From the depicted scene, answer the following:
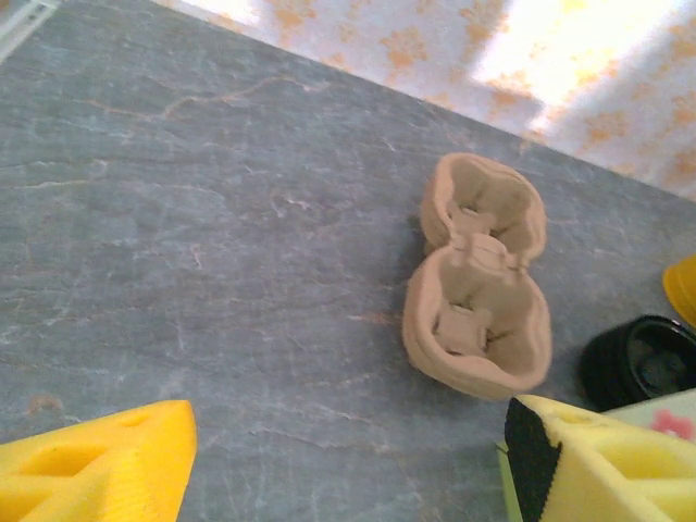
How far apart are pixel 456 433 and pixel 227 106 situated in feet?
1.222

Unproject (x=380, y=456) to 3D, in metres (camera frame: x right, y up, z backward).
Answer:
(0.027, -0.140, -0.307)

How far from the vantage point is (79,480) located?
2.37 inches

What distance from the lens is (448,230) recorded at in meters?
0.340

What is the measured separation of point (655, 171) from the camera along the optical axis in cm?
59.6

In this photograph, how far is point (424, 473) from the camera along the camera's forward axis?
0.309 metres

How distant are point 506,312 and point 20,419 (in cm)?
34.3

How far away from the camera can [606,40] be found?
47.1 cm

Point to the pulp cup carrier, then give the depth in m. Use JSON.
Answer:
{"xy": [479, 288], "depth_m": 0.343}

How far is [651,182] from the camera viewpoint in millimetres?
593

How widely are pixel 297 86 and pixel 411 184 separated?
0.171m

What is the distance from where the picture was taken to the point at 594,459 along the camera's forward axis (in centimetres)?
6.4

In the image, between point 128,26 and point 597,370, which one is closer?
point 597,370

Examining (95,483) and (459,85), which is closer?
(95,483)

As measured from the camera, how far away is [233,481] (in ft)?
0.897

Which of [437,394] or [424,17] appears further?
[424,17]

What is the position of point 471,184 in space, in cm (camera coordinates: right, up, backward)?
(12.0, 7.2, -39.7)

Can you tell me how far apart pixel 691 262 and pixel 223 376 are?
19.85 inches
